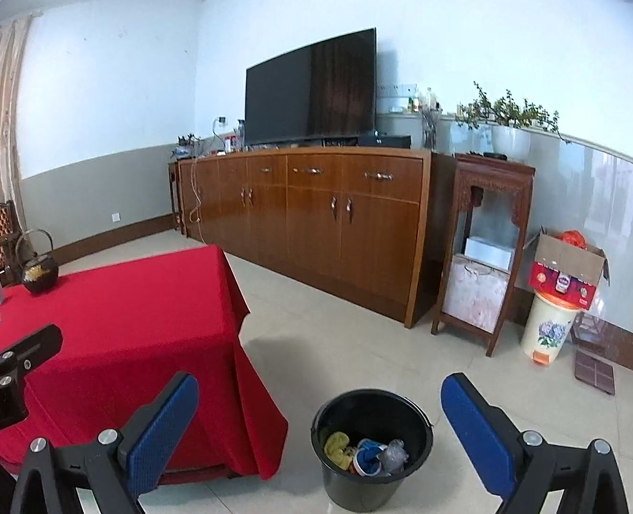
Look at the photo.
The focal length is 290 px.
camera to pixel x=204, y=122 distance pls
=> Somewhere near 276.3 cm.
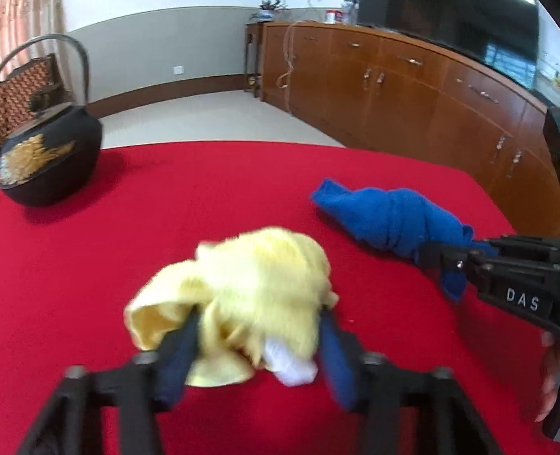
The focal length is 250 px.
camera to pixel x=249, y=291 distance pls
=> Somewhere near 8.8 cm.
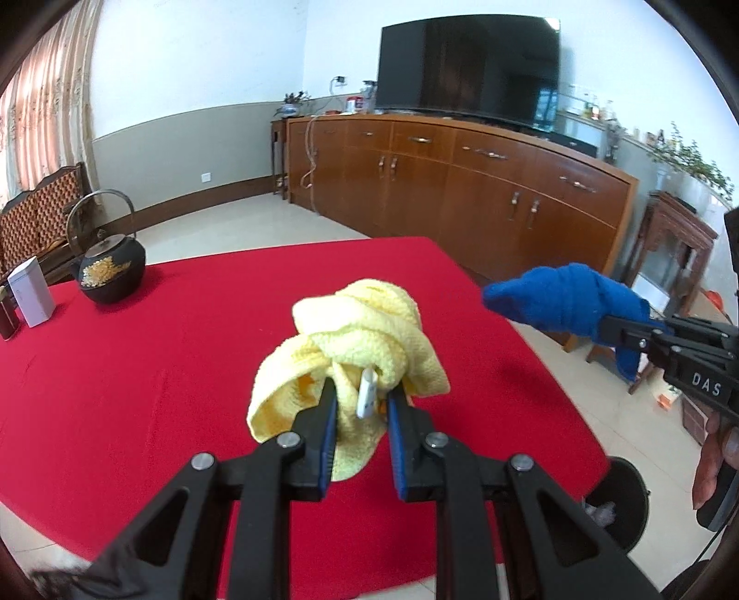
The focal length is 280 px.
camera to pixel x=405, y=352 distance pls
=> Somewhere near 11.2 cm.
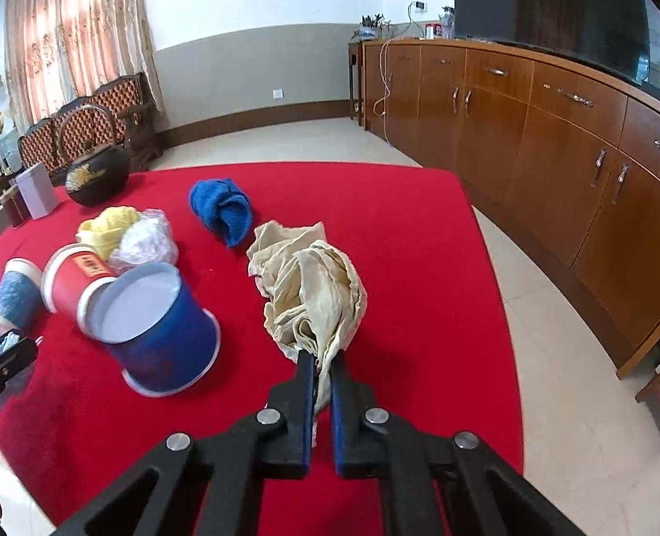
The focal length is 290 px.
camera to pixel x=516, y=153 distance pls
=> Somewhere near 87.3 cm.
